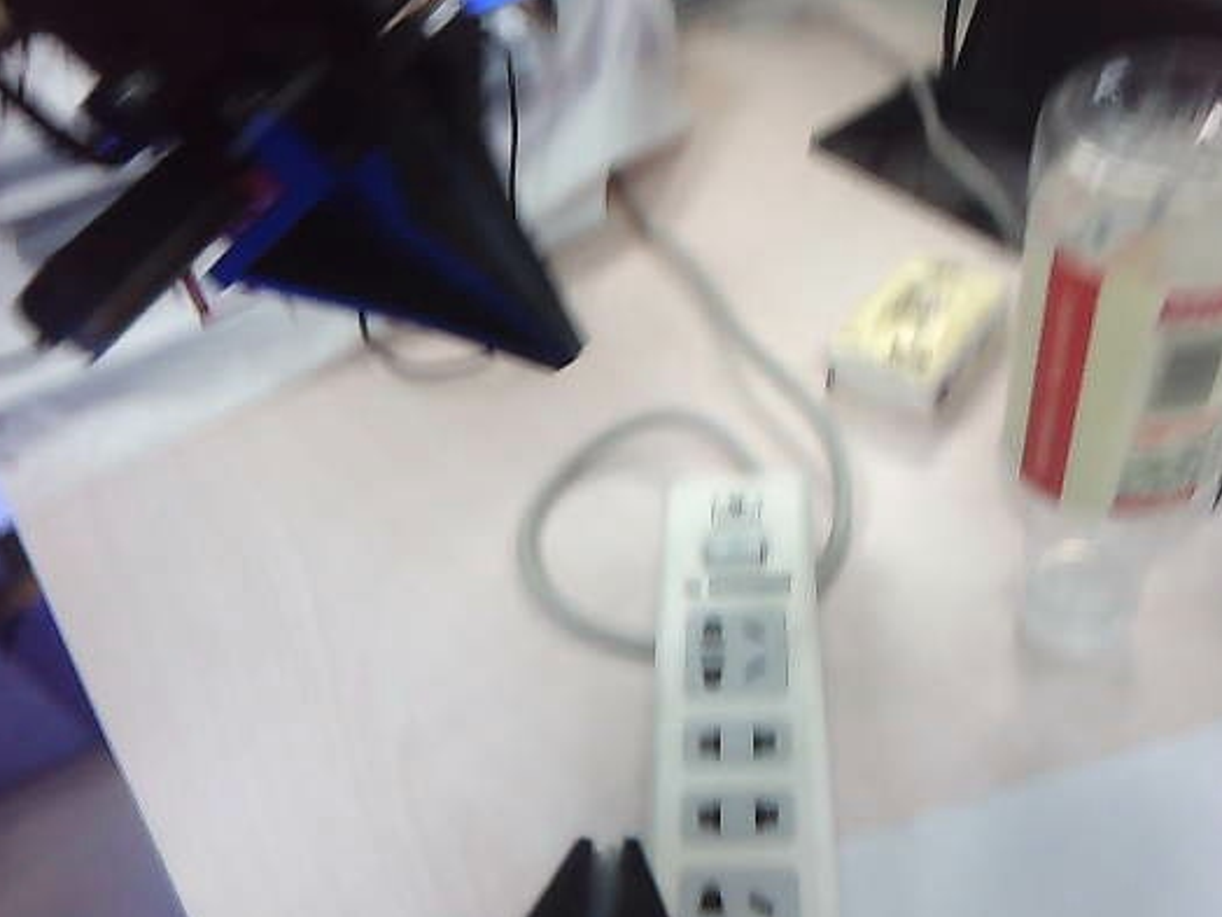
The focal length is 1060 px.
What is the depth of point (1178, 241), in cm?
24.1
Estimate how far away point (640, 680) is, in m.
0.399
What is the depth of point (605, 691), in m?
0.397
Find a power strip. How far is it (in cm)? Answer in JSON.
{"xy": [745, 827], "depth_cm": 31.8}
